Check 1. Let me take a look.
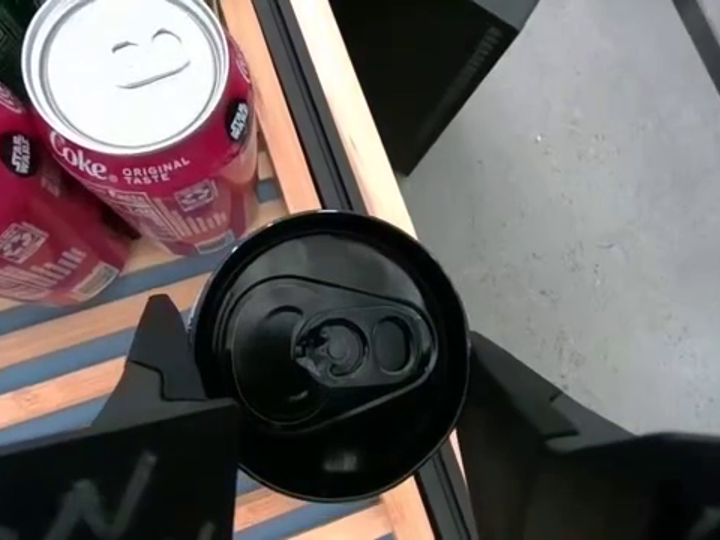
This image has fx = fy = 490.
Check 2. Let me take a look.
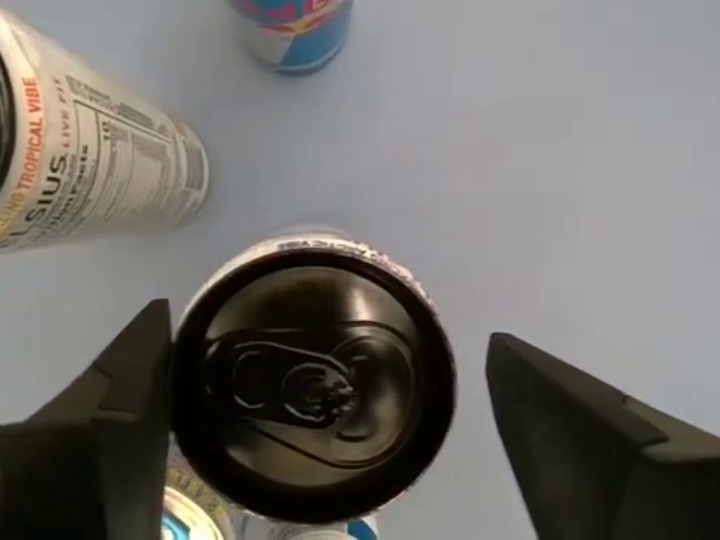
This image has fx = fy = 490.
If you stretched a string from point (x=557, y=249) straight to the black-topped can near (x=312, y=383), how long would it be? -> Approximately 7.7 inches.
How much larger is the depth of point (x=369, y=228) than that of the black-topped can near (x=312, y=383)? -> Approximately 6.1 inches.
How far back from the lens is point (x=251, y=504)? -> Approximately 3.3 inches.
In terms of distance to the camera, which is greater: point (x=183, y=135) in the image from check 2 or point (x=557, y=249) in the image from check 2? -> Point (x=557, y=249) in the image from check 2.
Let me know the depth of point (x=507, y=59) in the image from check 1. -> Approximately 47.4 inches.
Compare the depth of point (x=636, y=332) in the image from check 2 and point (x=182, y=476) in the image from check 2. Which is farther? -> Point (x=636, y=332) in the image from check 2.
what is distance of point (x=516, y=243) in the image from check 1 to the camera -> Approximately 44.0 inches.
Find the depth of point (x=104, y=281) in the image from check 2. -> Approximately 9.0 inches.
